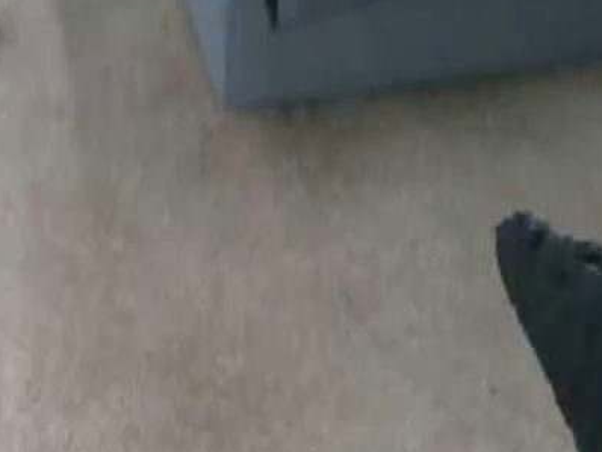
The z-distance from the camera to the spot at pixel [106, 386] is 43.8 centimetres.
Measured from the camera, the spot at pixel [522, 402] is 47.9 centimetres away.
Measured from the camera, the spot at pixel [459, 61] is 62.8 centimetres away.
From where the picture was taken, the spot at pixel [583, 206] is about 58.3 centimetres away.
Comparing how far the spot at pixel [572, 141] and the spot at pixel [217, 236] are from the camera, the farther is the spot at pixel [572, 141].
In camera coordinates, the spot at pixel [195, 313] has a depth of 47.9 centimetres.
